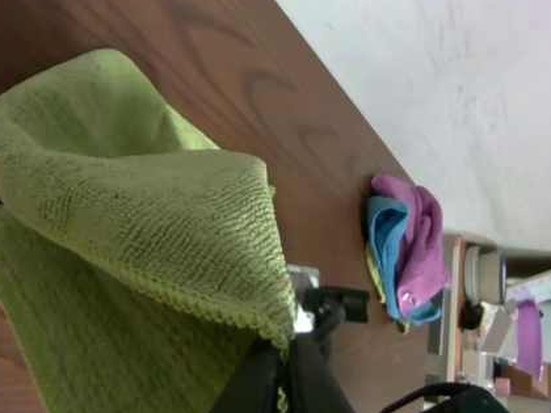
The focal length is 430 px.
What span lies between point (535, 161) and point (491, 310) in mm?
742

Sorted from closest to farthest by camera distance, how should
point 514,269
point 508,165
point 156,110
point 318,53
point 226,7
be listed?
point 156,110
point 226,7
point 318,53
point 508,165
point 514,269

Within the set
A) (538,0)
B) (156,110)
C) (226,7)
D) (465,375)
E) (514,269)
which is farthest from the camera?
(514,269)

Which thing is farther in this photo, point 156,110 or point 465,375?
point 465,375

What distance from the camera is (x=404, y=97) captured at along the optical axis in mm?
625

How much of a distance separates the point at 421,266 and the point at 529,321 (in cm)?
129.2

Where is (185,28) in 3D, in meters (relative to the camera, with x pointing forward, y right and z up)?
(0.323, -0.068, 0.136)

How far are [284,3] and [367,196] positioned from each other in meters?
0.314

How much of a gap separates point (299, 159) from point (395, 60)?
0.199 m

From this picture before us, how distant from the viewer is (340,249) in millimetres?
564

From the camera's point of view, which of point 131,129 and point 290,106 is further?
point 290,106

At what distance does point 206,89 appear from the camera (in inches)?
13.51

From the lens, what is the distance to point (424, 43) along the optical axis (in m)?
0.511

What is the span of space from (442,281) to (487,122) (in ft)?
0.915

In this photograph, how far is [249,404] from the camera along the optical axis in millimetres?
63

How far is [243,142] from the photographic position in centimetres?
38.6

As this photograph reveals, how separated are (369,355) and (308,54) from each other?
1.472ft

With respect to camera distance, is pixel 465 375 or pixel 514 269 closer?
pixel 465 375

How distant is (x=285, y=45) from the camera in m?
0.447

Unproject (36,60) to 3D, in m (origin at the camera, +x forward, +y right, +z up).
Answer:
(0.229, -0.129, 0.079)

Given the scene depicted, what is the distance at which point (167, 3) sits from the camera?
30.8 centimetres

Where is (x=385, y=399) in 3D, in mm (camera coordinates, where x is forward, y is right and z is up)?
(718, 186, -327)

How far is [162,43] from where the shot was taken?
30.4 cm
